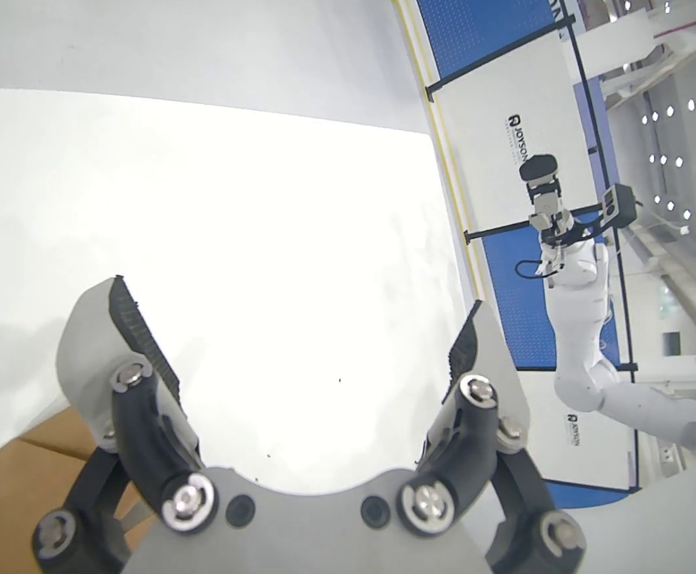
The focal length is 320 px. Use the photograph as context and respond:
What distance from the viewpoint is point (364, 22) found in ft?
7.032

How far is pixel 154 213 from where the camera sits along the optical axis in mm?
219

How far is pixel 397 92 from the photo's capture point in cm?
244.1

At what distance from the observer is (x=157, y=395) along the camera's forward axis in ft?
0.246

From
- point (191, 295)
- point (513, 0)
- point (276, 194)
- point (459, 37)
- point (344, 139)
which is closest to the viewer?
point (191, 295)

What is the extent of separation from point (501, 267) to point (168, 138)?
3.404 metres

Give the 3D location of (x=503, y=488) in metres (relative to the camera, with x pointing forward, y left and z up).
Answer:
(0.082, -0.040, -0.051)

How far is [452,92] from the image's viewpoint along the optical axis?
2965 mm

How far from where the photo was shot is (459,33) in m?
2.769

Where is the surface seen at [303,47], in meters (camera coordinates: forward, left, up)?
(1.513, 0.215, 1.189)

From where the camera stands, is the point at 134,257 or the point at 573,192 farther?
the point at 573,192

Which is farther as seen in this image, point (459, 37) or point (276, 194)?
point (459, 37)

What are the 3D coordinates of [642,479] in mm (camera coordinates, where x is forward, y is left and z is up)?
(3199, -2998, -1947)

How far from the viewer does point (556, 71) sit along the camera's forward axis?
2535mm

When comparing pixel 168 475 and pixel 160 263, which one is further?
pixel 160 263

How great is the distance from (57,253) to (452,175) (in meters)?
3.401

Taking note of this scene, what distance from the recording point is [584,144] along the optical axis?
259.2 cm

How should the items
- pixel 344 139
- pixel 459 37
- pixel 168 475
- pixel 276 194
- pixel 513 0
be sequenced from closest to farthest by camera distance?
pixel 168 475
pixel 276 194
pixel 344 139
pixel 513 0
pixel 459 37

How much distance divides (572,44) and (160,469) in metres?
3.505

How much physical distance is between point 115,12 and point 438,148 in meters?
2.721

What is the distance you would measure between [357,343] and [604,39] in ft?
12.532

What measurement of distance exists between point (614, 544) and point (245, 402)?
0.579m

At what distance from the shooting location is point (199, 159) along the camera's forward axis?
259mm
